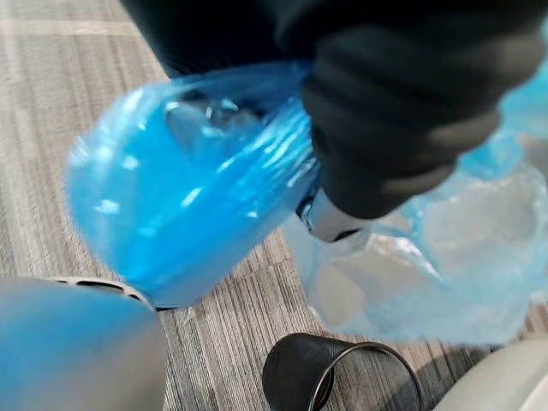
From where this photo was taken, how far away is the surface at 82,57? Answer in cm.
Answer:
56.9 centimetres
Ranking the surface at 140,203 and the surface at 292,62 by distance from the camera, which comes out farther?
Answer:
the surface at 140,203
What is the distance between the camera and the surface at 364,118? Answer in cm.
Answer:
5.6 centimetres
